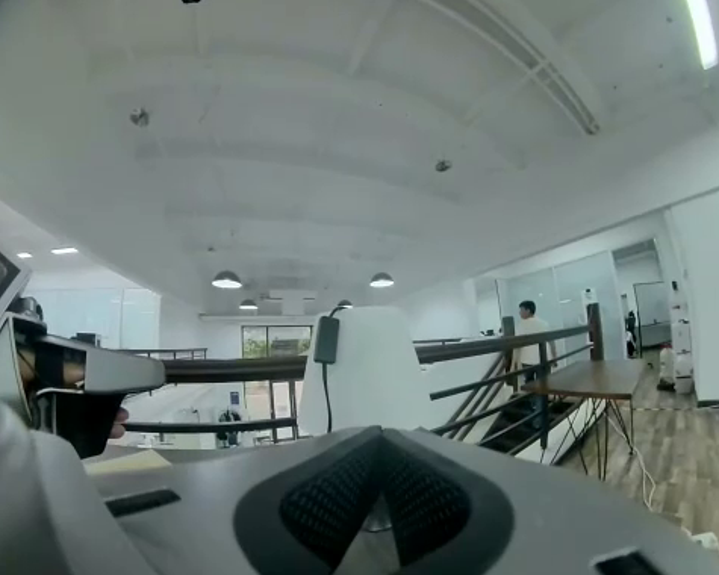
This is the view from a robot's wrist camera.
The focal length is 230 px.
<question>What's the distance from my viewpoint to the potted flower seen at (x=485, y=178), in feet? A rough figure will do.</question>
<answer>The camera can't see the potted flower from here.</answer>
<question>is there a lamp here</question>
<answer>yes</answer>
